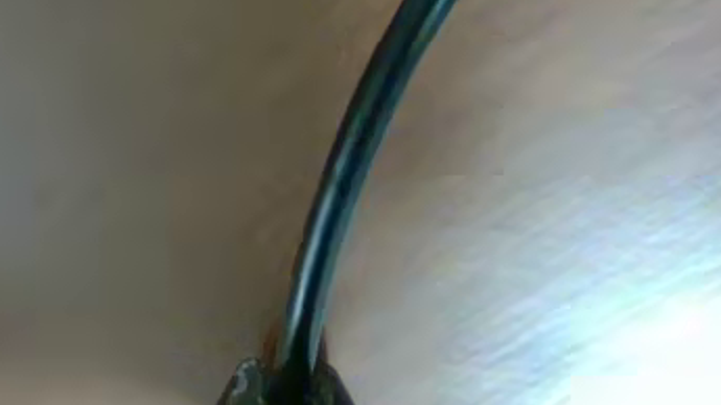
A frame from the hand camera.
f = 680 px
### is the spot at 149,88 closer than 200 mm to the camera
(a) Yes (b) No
a

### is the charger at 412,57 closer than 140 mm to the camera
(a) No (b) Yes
b

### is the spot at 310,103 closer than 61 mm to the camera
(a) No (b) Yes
a

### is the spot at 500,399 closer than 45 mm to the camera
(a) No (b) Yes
a

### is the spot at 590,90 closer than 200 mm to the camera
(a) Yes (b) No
a

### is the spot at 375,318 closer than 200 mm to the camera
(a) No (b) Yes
b

